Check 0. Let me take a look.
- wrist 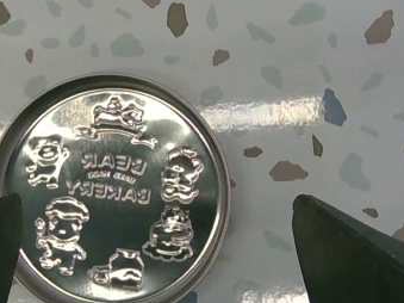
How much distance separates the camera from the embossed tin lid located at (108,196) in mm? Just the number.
268
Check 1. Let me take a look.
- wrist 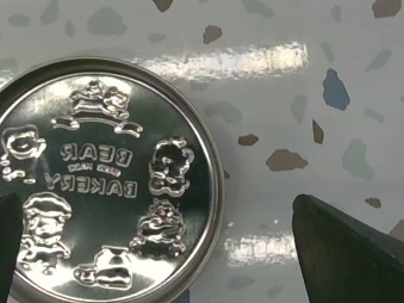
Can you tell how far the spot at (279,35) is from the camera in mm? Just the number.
245
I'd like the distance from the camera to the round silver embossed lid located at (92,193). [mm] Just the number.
247
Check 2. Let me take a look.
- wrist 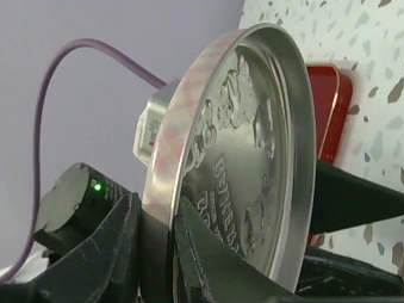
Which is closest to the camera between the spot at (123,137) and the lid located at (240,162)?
lid located at (240,162)
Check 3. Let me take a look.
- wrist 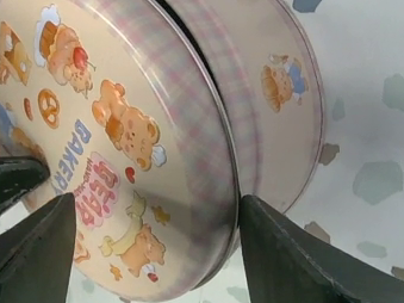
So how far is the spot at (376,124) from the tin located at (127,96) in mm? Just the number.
97
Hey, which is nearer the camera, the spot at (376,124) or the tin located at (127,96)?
tin located at (127,96)
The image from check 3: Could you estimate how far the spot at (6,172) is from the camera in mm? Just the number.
174
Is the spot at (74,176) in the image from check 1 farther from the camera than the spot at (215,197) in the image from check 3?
Yes
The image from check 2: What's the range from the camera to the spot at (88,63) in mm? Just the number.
854
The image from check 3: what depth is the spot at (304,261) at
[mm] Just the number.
92
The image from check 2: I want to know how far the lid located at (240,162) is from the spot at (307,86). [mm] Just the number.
50
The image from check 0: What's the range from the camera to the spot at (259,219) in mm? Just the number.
270
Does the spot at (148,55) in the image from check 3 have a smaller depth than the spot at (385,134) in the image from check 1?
Yes
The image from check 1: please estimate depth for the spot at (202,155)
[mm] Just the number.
245
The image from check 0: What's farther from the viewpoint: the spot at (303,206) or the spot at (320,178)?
spot at (320,178)
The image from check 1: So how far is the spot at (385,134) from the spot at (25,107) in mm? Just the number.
189
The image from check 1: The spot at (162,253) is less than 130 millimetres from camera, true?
No
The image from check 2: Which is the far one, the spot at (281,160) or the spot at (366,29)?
spot at (366,29)
